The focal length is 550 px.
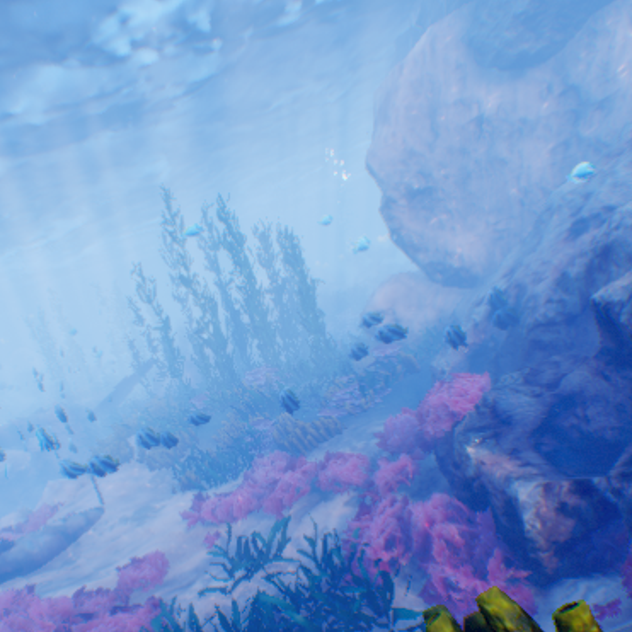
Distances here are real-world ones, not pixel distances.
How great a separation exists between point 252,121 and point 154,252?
161ft

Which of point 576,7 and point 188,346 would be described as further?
point 188,346

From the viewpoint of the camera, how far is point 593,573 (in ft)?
21.6

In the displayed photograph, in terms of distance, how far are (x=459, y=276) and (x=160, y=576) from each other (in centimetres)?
1282

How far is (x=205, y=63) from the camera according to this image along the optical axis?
70.1ft

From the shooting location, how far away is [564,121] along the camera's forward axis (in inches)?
697

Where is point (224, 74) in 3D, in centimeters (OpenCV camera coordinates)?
(-385, -930, 2302)

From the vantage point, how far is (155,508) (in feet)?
44.7

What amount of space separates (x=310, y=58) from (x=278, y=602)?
76.0 ft

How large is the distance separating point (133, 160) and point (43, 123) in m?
9.14

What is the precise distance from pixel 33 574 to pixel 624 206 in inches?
531

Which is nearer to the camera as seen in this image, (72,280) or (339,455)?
(339,455)

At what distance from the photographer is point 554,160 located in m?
17.4

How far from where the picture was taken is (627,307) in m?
6.41

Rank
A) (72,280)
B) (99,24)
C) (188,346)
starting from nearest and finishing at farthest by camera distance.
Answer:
(99,24), (188,346), (72,280)

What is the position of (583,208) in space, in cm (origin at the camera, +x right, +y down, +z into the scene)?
(541, -206, 1265)

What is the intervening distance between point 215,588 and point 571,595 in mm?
5460

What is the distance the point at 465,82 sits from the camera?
19238mm

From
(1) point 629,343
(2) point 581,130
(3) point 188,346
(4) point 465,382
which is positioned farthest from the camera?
(3) point 188,346

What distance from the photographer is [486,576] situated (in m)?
6.85

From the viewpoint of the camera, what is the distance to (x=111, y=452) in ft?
58.6

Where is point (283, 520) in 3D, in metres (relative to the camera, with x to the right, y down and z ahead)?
(-0.60, 3.69, 9.32)
